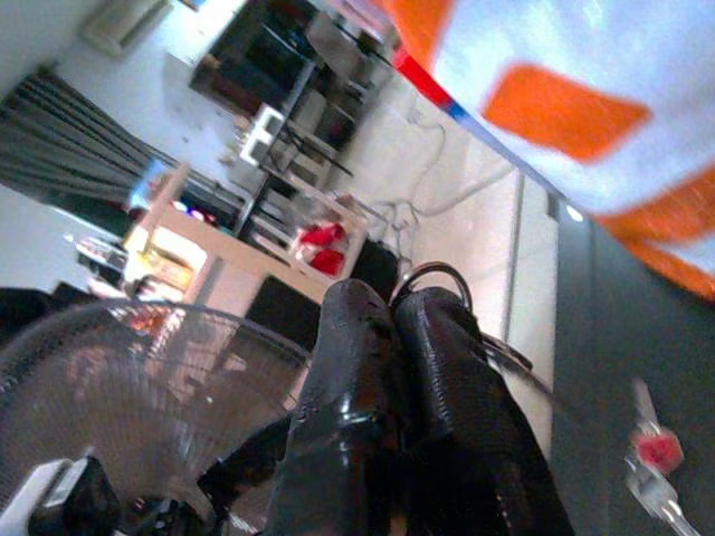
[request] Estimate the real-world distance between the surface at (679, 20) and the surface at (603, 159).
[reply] Roughly 2.7 inches
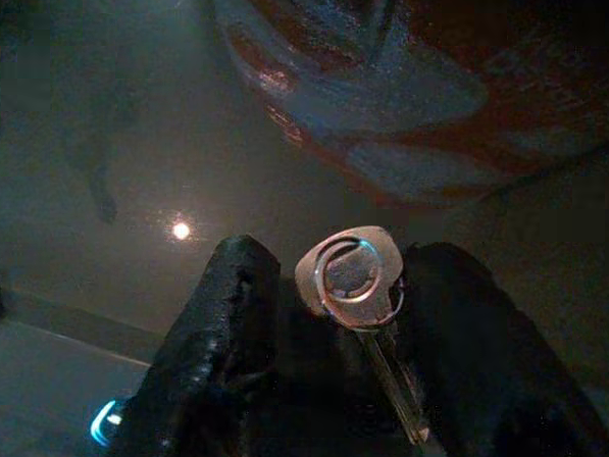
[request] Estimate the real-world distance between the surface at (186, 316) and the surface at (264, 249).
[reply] Roughly 1.1 inches
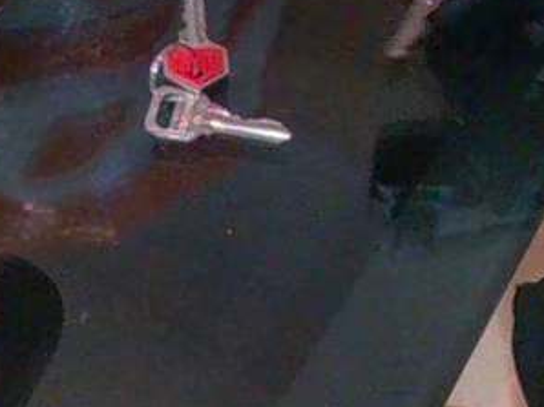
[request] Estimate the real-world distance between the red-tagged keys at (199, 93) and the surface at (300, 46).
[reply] Roughly 1.6 inches
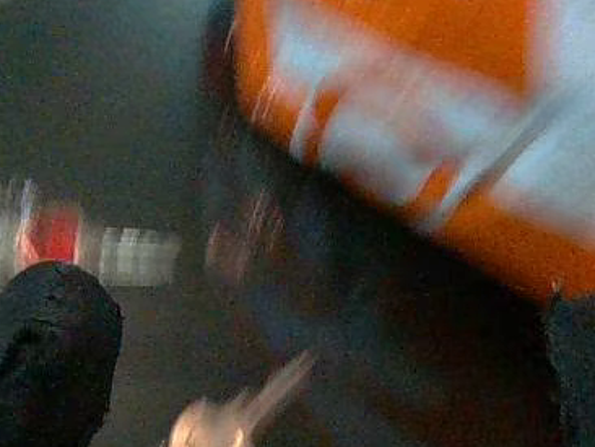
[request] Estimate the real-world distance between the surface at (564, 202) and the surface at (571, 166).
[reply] Roughly 0.5 inches
